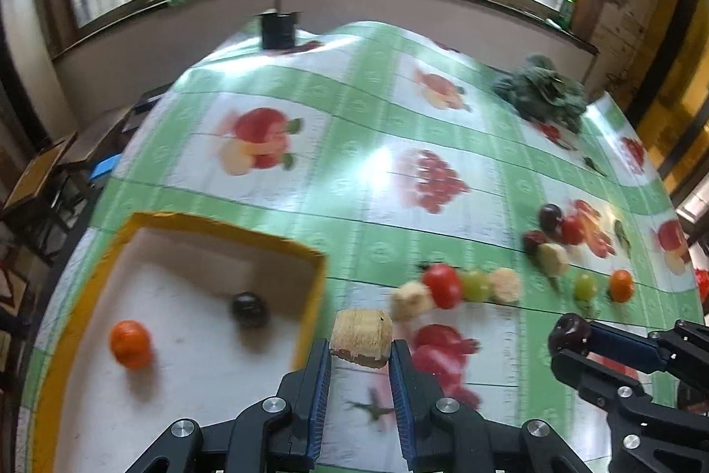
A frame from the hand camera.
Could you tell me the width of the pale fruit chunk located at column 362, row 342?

Probably around 0.9 inches.

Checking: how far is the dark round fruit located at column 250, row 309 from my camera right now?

It's roughly 7.6 inches from the lens.

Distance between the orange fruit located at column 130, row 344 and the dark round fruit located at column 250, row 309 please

3.7 inches or so.

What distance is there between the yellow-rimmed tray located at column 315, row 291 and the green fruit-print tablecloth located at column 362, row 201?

My estimate is 4.8 inches.

